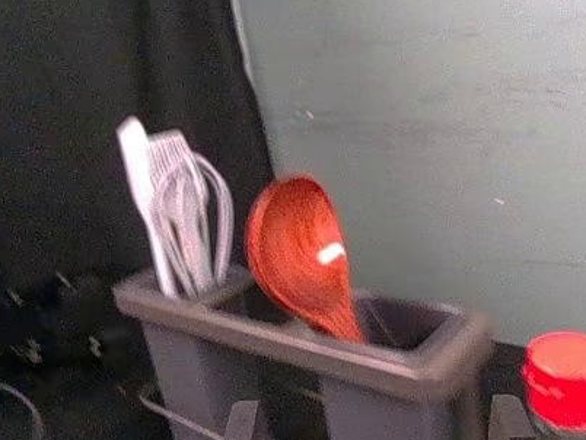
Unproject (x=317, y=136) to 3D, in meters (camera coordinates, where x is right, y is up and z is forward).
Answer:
(0.042, 0.143, 0.976)

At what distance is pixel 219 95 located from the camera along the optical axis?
0.99m

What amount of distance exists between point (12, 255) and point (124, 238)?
0.552ft

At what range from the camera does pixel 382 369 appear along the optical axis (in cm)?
23.7

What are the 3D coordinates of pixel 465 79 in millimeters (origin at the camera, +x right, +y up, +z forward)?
(240, 196, 776)

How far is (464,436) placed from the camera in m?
0.26

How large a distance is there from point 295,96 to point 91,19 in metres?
0.34

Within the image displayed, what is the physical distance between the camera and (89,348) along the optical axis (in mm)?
451

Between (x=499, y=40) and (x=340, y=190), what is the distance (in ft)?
1.20

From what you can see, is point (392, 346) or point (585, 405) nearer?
point (585, 405)

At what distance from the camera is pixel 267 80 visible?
3.294 feet

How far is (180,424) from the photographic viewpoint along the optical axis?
0.39 m

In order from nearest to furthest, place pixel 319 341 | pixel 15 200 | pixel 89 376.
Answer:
pixel 319 341, pixel 89 376, pixel 15 200

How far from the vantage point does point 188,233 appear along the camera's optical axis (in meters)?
0.37

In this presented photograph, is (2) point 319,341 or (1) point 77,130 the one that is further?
(1) point 77,130

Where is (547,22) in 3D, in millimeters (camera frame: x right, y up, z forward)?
(317, 246, 685)

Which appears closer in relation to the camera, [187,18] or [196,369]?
[196,369]

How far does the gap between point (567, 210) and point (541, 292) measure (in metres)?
0.13

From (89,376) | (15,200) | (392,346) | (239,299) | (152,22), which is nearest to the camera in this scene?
(392,346)

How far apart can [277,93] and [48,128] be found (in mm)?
368

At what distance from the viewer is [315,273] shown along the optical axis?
0.28m

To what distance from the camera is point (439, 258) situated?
0.90 m

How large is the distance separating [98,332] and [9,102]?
0.51 meters
